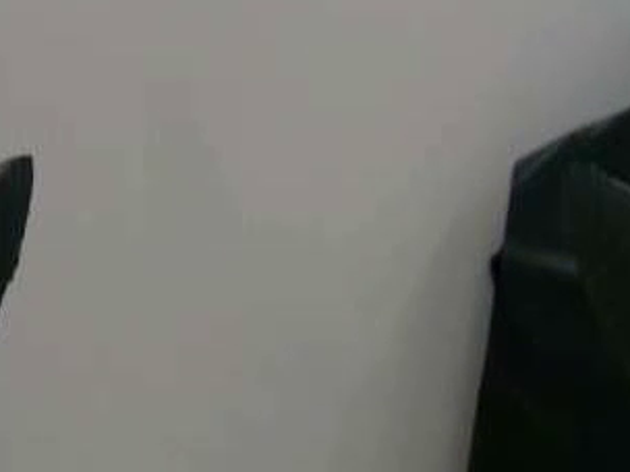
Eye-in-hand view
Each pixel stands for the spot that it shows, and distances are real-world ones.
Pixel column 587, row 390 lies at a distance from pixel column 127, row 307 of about 29.6 cm.
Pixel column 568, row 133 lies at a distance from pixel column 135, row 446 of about 33.0 cm.
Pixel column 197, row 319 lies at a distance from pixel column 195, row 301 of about 1.0 cm.
